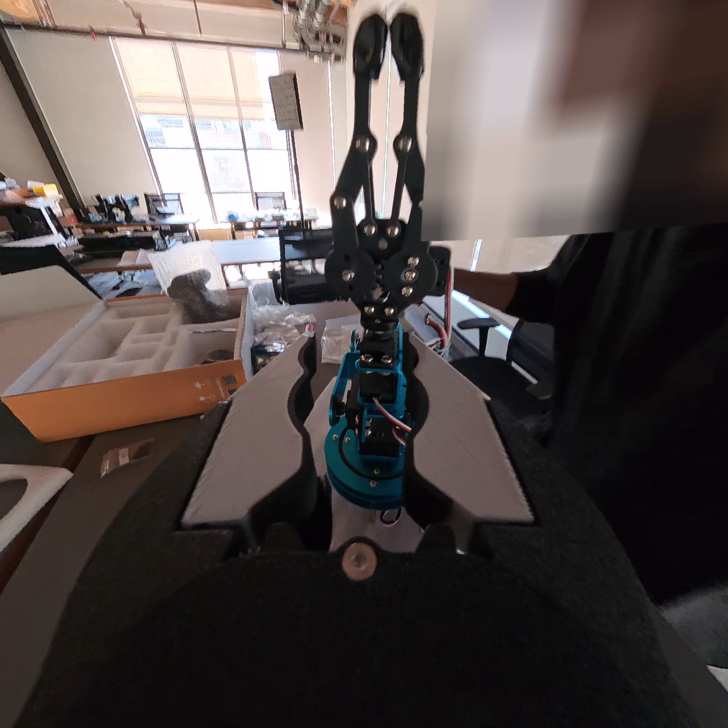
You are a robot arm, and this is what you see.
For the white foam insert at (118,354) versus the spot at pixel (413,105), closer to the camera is the spot at pixel (413,105).
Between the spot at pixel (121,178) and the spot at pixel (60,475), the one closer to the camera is the spot at pixel (60,475).
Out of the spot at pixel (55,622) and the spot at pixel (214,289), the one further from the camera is the spot at pixel (214,289).
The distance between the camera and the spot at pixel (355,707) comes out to 0.038 m.
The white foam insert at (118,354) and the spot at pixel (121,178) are 6.495 m apart.
